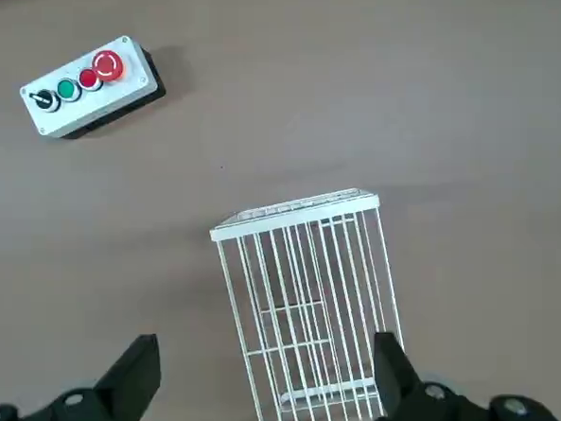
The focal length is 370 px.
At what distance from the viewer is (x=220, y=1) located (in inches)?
20.77

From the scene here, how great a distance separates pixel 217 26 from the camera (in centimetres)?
53.1

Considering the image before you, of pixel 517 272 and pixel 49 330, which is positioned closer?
pixel 517 272

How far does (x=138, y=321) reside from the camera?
0.585 m

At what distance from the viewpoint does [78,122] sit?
0.506 m

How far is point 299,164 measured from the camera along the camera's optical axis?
1.779ft

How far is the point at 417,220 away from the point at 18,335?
657 millimetres

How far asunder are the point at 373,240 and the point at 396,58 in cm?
26.7

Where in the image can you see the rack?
[298, 209]

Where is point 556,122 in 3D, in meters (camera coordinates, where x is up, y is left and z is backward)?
(0.126, -0.395, -0.509)

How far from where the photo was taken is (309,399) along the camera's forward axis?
1.712 ft

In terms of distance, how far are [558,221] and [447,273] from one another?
0.582 feet

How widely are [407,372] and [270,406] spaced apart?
21.63 inches

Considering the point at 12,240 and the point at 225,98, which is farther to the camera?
the point at 12,240

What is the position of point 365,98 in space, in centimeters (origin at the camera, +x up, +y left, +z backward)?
(16.2, -12.4, -52.6)

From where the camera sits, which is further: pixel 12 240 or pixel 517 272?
pixel 12 240

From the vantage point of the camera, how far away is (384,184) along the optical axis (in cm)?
53.6

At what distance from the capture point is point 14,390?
61.1 centimetres
